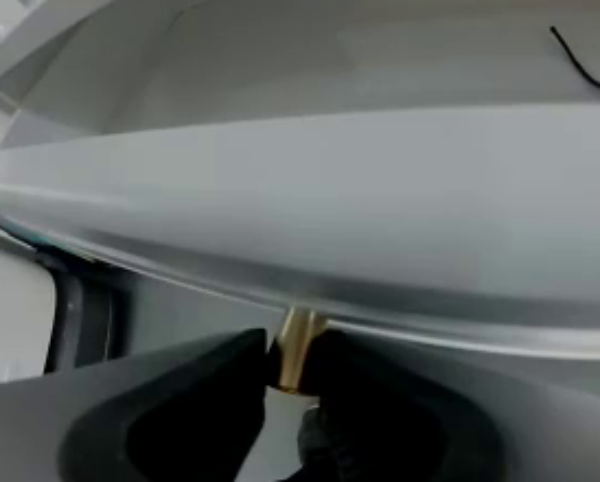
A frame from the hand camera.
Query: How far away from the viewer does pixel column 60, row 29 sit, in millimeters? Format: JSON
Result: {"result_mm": 99}
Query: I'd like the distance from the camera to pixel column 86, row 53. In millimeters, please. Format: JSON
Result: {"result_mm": 244}
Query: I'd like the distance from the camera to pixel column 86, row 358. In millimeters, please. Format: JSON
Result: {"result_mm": 879}
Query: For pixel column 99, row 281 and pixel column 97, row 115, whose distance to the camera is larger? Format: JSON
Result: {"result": "pixel column 99, row 281"}
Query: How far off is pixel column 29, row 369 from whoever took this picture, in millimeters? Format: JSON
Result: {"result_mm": 769}
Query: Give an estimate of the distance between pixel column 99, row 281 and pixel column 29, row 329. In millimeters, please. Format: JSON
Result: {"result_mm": 287}
